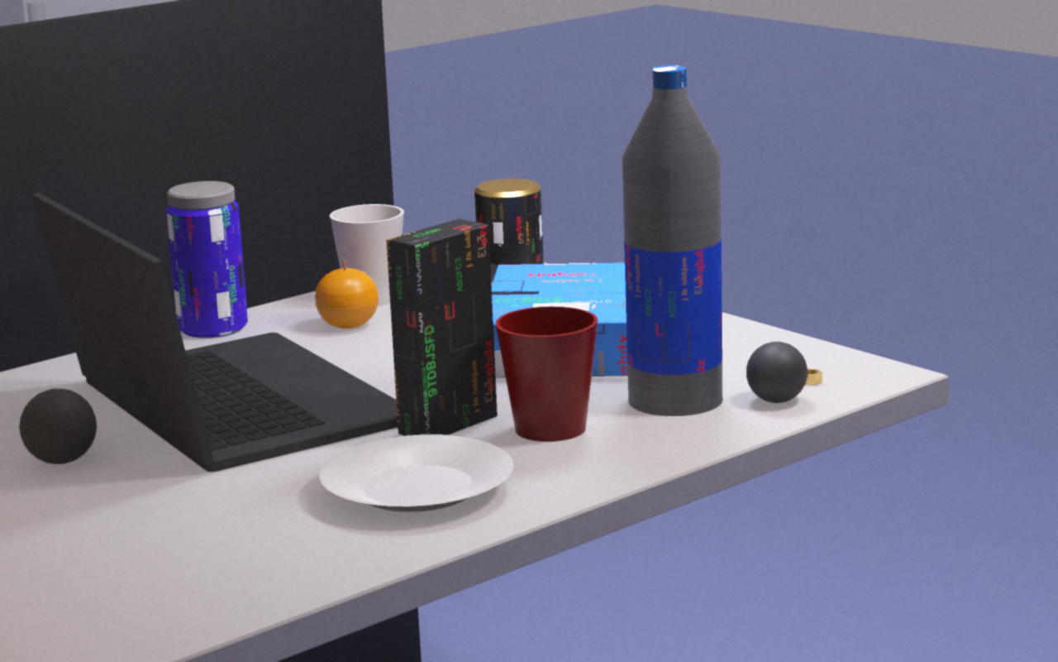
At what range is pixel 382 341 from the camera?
6.973 ft

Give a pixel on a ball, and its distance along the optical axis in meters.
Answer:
(776, 371), 1.869 meters

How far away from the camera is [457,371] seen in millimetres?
1846

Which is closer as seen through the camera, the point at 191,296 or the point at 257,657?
the point at 257,657

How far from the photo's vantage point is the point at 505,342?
1807 mm

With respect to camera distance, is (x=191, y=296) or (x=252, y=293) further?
(x=252, y=293)

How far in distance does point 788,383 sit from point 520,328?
0.248m

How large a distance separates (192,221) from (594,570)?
1176 millimetres

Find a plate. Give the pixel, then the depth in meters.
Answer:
[416,472], 1.760 meters

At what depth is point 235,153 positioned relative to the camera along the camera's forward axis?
2.444m

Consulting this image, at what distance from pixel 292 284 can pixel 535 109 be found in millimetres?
3930

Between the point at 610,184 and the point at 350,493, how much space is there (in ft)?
12.434

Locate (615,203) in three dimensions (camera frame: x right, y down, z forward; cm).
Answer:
(21.9, -32.1, 522.8)

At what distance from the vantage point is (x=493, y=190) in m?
2.265

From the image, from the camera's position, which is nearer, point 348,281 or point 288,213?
point 348,281

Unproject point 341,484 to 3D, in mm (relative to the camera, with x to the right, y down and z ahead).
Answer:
(-156, 128, 1716)

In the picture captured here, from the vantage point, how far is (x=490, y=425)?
187.3cm

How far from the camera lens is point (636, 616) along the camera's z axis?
294.0cm

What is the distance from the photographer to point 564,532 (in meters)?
1.666
